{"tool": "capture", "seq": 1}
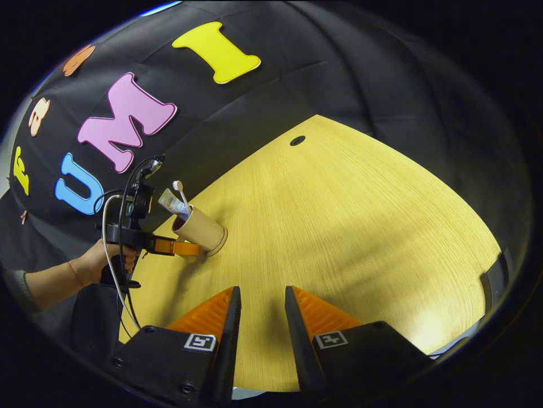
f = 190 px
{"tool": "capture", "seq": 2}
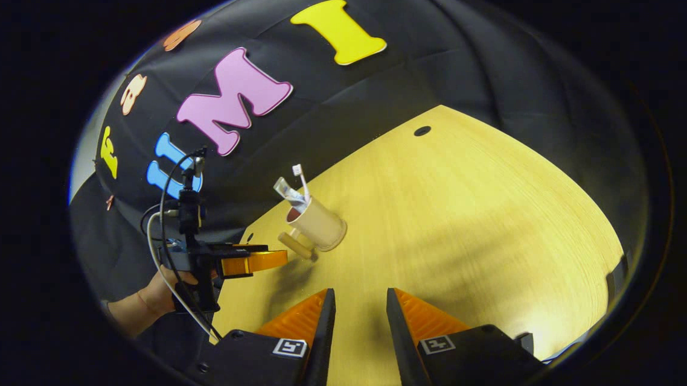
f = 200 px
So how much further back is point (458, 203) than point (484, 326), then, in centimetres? 20 cm.
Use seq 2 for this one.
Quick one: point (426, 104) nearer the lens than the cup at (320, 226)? No.
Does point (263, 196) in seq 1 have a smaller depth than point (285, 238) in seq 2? No.
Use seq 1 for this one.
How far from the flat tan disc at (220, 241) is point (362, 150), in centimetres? 37 cm.
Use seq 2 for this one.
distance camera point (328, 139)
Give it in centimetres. 64 cm.
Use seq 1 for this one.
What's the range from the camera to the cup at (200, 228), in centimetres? 35 cm.
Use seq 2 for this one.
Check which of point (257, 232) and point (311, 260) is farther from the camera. Point (257, 232).
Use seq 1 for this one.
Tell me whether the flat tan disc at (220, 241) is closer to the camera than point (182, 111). Yes.
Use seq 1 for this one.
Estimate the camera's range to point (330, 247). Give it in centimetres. 23 cm.
